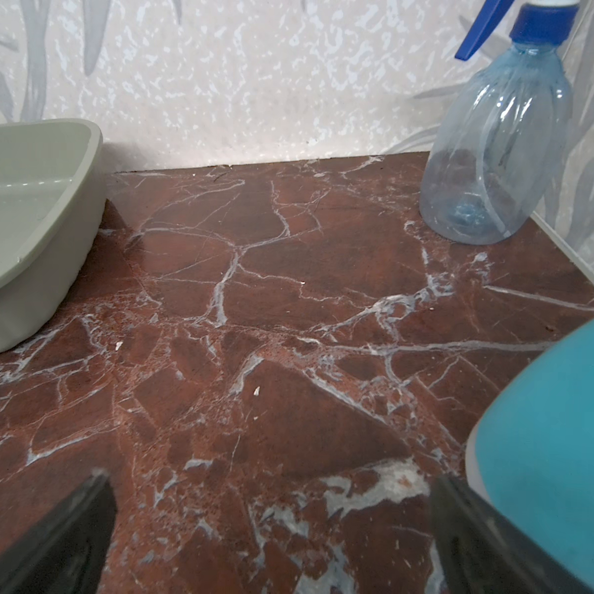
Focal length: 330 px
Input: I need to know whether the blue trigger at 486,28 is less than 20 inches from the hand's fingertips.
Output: Yes
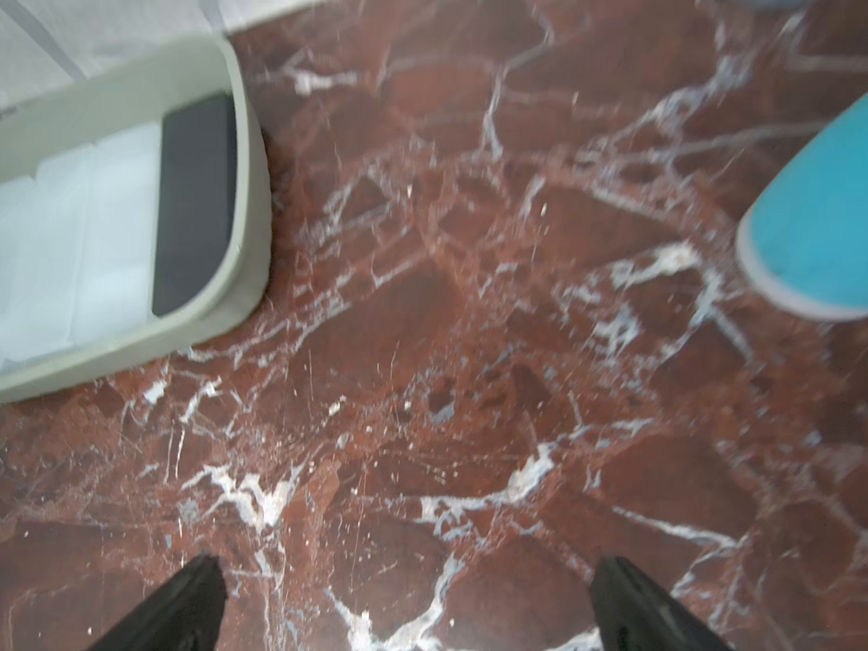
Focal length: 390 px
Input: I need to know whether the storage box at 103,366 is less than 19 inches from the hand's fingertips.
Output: Yes
